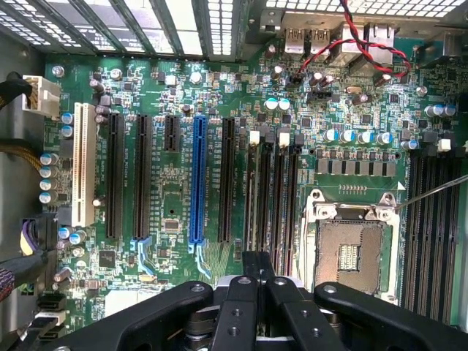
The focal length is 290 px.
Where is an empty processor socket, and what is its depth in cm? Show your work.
Position in the image: (351, 245)
Opposite edges: (318, 254), (379, 258)
Size in pixels = sqrt((379 - 318)^2 + (258 - 254)^2) = 61 px
Actual size ≈ 4.8 cm
Depth = focal length * actual size / size in pixels = 290 * 4.8 / 61 = 22.8 cm
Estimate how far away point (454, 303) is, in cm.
22.2
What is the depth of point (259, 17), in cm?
18.4
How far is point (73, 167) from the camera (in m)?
0.196
